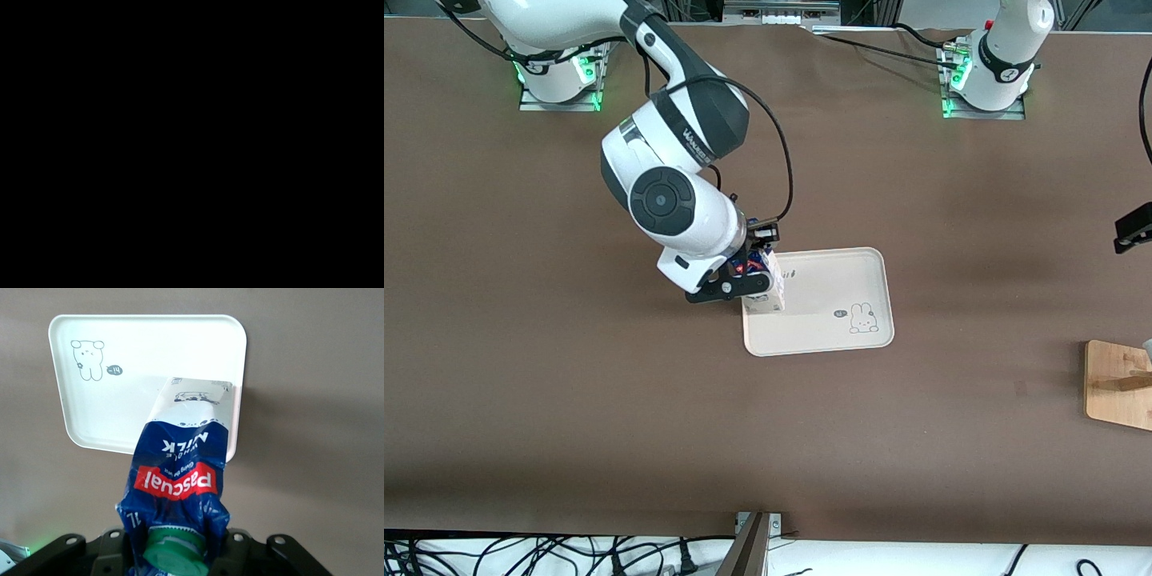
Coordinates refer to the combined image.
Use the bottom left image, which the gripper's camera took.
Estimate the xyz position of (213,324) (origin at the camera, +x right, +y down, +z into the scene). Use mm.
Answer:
(27, -149, 318)

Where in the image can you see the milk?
(180, 486)

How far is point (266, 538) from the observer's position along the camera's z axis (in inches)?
16.58

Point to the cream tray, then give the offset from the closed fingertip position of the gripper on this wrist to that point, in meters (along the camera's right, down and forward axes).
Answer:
[132, 378], offset (-0.088, -0.148, 0.211)

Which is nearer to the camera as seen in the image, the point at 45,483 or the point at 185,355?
the point at 185,355

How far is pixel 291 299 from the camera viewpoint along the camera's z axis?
0.942ft

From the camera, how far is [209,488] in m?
0.121

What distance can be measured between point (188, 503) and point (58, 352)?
1.269ft

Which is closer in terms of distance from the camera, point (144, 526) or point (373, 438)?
point (144, 526)

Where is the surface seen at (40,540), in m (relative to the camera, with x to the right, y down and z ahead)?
(-0.391, 0.275, 0.588)

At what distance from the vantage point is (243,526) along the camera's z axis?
0.423 m

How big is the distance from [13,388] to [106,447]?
214mm

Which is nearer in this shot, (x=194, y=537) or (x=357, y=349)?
(x=194, y=537)

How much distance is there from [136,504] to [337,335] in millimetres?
314

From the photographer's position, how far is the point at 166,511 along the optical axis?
121 millimetres

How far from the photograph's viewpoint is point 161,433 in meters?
0.162

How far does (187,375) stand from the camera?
35.2 centimetres

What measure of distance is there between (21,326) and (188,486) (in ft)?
1.454

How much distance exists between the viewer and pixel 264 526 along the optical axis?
1.352ft
